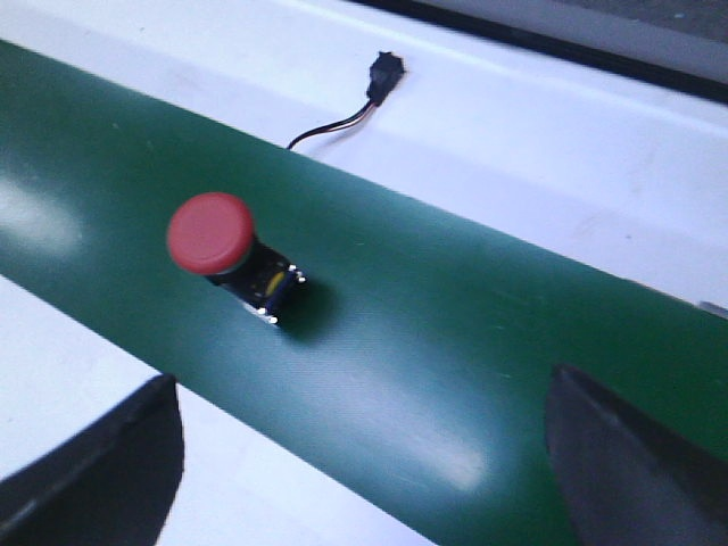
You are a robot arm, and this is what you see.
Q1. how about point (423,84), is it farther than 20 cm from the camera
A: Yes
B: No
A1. A

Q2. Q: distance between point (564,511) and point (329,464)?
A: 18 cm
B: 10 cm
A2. B

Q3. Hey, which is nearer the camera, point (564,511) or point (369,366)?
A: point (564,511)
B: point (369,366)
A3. A

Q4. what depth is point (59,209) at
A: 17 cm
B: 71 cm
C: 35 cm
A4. C

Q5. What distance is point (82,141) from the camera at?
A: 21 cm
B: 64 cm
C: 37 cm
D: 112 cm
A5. C

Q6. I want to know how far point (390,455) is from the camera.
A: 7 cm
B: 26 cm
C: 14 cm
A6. B

